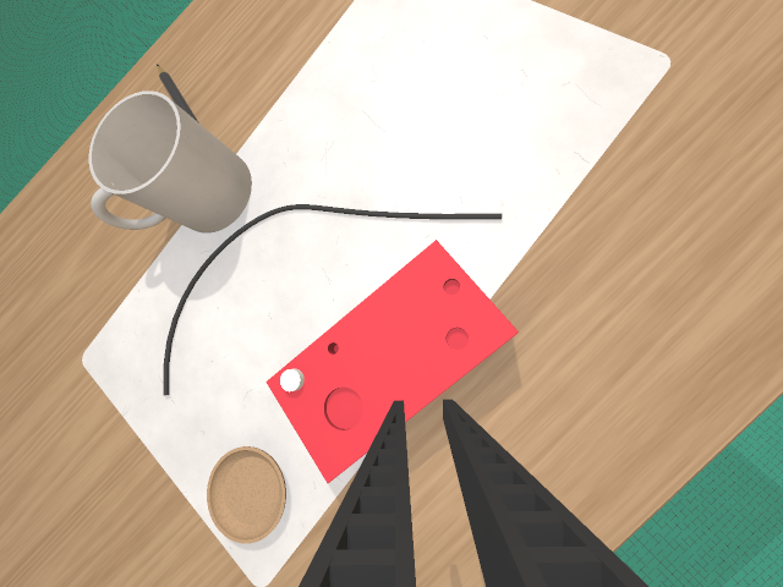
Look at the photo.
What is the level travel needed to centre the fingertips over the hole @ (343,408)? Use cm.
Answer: 7.4 cm
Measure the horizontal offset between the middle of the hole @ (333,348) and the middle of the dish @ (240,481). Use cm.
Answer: 15.0 cm
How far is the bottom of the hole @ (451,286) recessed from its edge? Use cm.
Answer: 0.5 cm
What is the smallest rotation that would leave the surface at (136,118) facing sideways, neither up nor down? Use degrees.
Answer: 0°
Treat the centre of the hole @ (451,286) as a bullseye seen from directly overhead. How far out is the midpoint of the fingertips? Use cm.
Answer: 7.2 cm
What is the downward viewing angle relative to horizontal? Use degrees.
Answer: 73°
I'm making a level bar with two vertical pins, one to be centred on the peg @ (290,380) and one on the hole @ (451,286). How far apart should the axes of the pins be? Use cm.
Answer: 13.7 cm
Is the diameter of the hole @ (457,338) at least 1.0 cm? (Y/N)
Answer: Y
